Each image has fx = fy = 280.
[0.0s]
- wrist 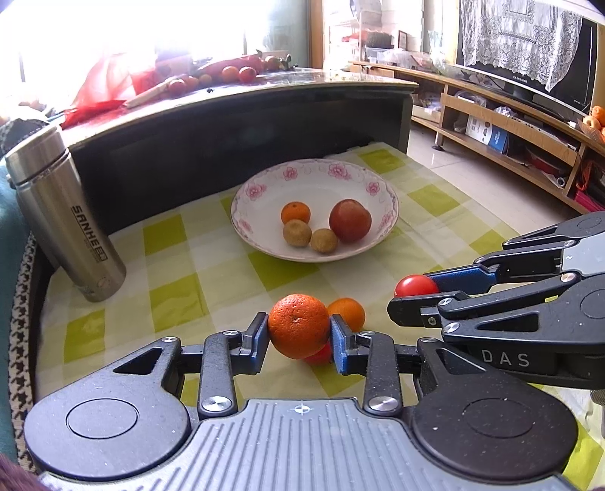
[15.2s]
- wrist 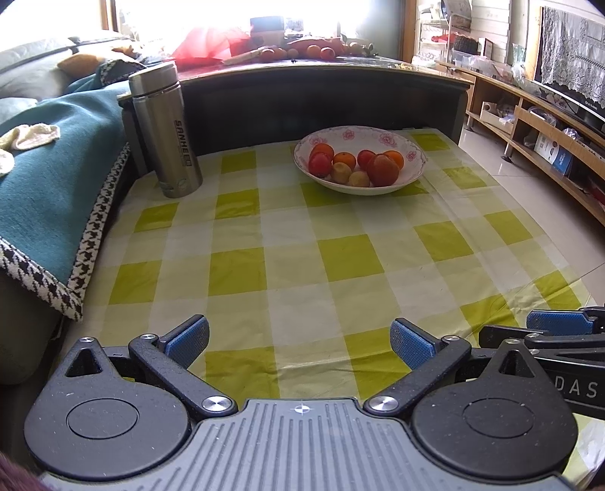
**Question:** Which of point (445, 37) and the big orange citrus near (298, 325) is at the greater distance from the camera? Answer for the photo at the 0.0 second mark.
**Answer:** point (445, 37)

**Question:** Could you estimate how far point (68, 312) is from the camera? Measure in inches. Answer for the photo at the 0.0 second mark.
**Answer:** 9.2

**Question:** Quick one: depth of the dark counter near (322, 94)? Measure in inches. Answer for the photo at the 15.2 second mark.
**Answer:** 15.9

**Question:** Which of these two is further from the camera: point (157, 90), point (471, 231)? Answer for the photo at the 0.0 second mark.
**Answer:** point (157, 90)

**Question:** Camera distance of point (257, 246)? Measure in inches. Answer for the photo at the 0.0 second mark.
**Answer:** 10.0

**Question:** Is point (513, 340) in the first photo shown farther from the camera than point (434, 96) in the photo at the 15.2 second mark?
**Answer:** no

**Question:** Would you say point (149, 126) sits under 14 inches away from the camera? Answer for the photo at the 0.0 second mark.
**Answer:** yes

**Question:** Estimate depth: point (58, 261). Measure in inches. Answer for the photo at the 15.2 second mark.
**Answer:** 7.7

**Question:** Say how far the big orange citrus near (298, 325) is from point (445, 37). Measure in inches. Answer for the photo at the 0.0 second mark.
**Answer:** 69.2

